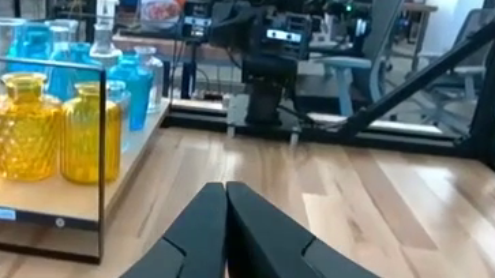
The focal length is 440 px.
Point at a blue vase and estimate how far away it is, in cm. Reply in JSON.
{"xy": [126, 72], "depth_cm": 59.6}
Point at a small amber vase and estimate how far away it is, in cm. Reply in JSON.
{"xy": [26, 111], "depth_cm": 43.4}
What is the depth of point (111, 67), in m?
0.667
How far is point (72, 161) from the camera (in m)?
0.442
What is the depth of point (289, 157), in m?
0.685
